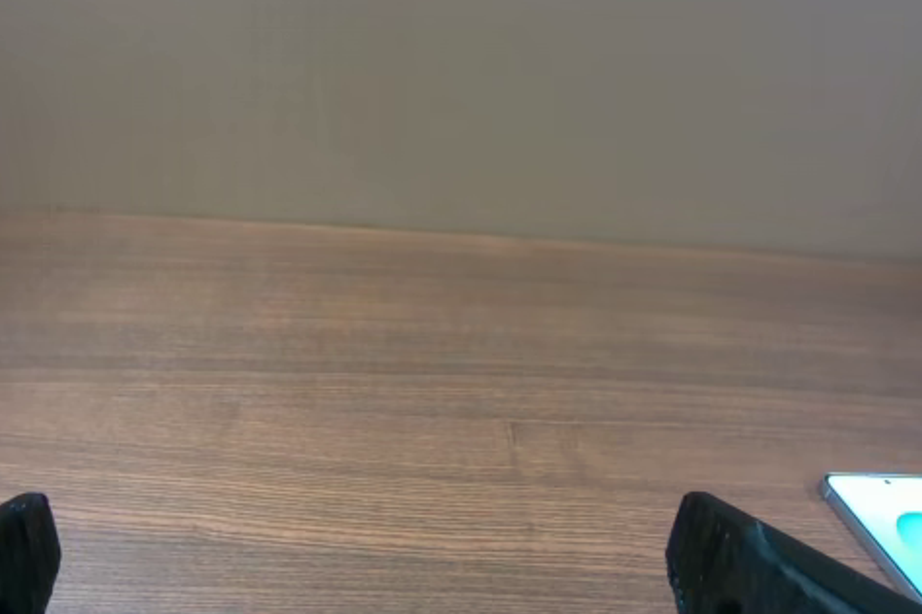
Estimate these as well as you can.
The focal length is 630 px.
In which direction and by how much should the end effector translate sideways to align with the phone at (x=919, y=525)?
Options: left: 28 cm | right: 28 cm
right: 28 cm
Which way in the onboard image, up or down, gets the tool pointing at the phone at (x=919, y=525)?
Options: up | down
down
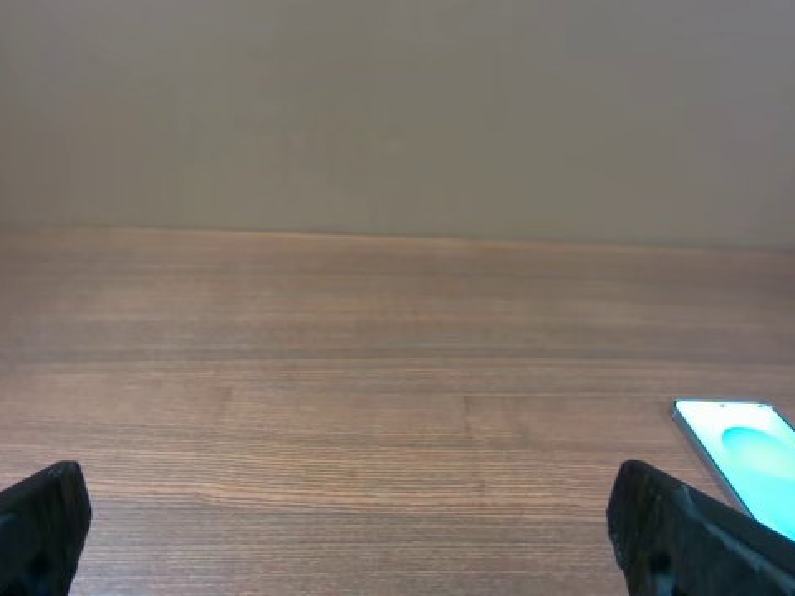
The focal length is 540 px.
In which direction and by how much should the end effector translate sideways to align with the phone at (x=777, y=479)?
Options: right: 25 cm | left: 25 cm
right: 25 cm
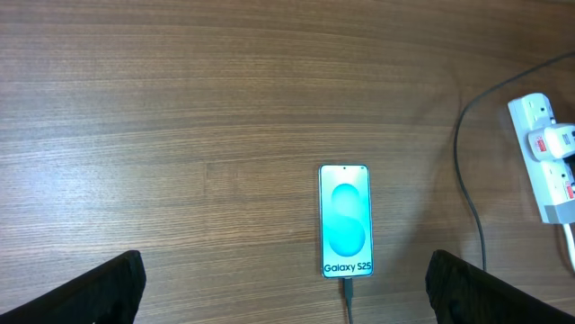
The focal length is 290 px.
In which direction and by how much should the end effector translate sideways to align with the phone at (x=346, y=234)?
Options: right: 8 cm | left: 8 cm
right: 8 cm
